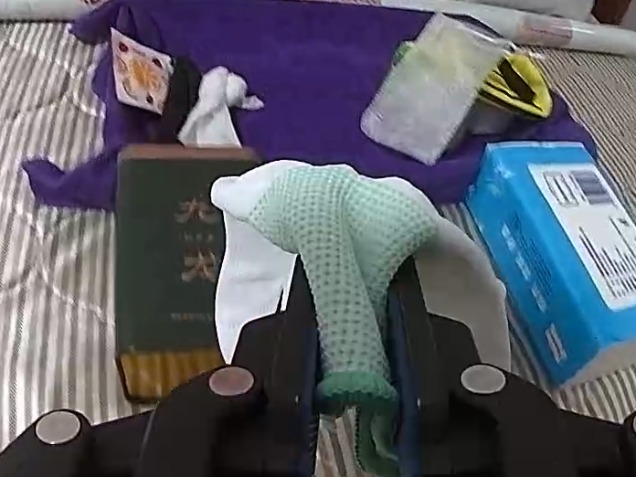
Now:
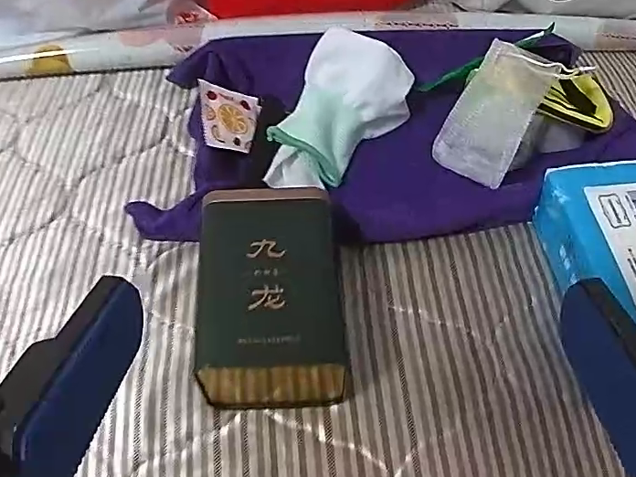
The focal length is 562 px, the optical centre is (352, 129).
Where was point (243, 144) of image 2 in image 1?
[156, 103]
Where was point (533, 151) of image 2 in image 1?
[466, 131]
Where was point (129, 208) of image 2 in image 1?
[26, 168]
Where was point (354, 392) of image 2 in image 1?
hidden
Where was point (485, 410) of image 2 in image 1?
hidden
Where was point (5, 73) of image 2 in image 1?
out of view
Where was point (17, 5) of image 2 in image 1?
out of view
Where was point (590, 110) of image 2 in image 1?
[527, 95]
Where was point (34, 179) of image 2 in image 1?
out of view
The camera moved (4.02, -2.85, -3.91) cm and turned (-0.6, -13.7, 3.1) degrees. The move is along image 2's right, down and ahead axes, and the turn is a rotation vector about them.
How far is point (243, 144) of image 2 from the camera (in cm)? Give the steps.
In image 1: (156, 103)
Lens distortion: too large to triangulate
Depth by eye ≈ 42.6 cm
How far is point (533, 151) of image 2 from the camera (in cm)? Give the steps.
In image 1: (466, 131)
Lens distortion: too large to triangulate
Depth by eye ≈ 43.3 cm
